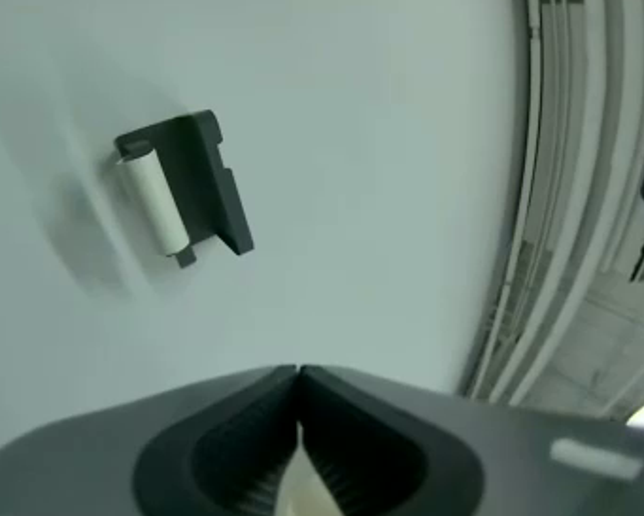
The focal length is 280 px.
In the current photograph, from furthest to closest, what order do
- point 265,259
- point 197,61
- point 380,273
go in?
point 380,273, point 265,259, point 197,61

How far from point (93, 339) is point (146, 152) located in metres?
0.28

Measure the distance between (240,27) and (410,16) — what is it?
1.049 ft

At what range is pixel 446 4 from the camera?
1.401ft

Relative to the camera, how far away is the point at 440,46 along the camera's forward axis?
46.0 centimetres

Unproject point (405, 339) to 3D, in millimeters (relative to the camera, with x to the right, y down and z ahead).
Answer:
(233, 229, 790)

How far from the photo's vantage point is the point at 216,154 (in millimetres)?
258

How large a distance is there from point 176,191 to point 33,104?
196 mm

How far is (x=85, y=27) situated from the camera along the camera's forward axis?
0.18 m

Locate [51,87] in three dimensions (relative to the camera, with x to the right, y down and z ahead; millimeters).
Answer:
(-286, -176, 191)

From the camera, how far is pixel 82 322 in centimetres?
30.1

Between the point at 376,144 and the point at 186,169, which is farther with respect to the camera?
the point at 376,144

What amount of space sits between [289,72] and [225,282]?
1.045 feet

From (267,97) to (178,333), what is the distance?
36.8cm

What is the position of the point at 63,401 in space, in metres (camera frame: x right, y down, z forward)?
(-0.385, 0.236, 0.316)

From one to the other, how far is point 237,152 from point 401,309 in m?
0.55

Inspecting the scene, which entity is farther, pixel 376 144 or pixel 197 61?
pixel 376 144

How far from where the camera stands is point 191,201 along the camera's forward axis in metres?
0.33

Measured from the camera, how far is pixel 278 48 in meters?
0.32

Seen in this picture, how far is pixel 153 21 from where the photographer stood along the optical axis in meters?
0.22

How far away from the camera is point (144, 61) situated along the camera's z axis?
239 mm

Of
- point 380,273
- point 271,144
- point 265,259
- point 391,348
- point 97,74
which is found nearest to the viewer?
point 97,74
